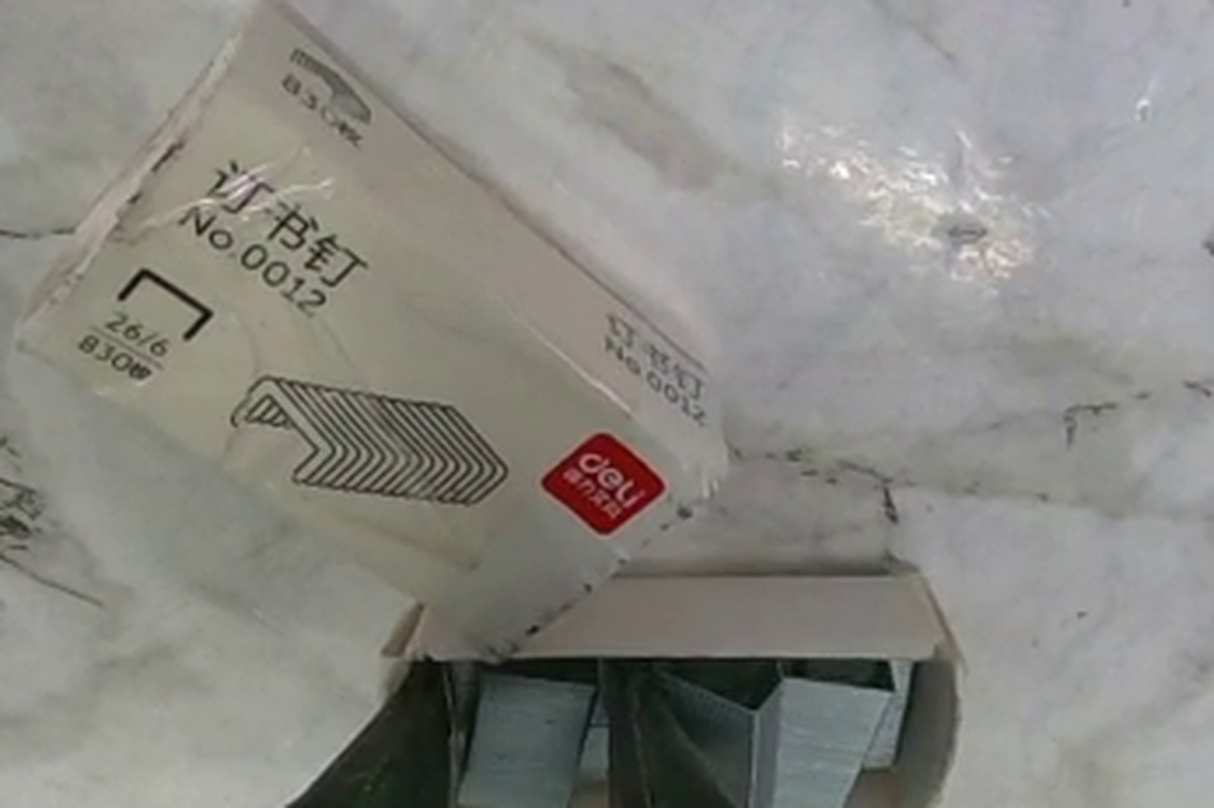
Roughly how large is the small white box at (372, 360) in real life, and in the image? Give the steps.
Actual span ≈ 5.4 cm
Endpoints: (139, 164), (618, 568)
Apparent span = √((618 − 139)² + (568 − 164)²) = 627 px
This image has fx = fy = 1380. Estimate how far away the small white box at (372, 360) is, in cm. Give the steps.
Depth = focal length × actual span ÷ apparent span = 1380 × 5.4 ÷ 627 = 11.9 cm
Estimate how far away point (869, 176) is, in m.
0.121
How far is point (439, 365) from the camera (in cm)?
11.5
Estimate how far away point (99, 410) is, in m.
0.136
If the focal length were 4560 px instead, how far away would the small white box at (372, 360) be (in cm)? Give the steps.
Depth = focal length × actual span ÷ apparent span = 4560 × 5.4 ÷ 627 = 39.3 cm
